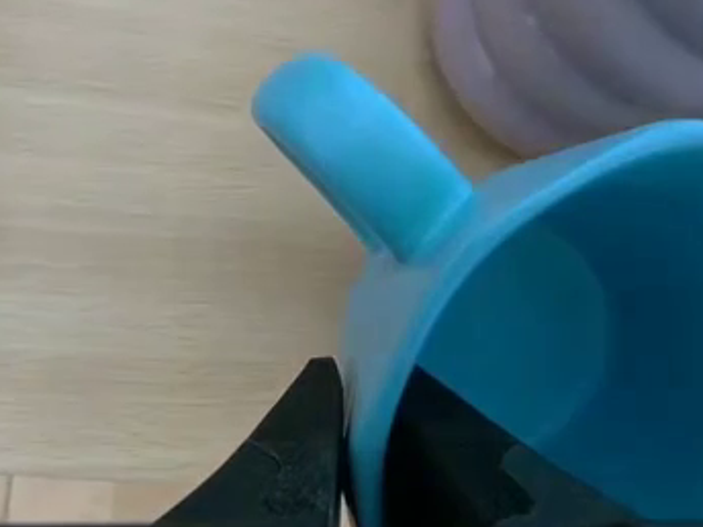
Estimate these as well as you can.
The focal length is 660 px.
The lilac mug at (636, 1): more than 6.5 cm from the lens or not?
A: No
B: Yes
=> B
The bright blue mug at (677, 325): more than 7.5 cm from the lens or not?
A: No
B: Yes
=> B
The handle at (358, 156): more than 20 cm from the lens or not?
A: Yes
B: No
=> B
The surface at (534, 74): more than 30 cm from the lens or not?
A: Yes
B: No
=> B
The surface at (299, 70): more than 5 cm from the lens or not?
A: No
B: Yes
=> B
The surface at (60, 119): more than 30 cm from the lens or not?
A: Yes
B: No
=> B
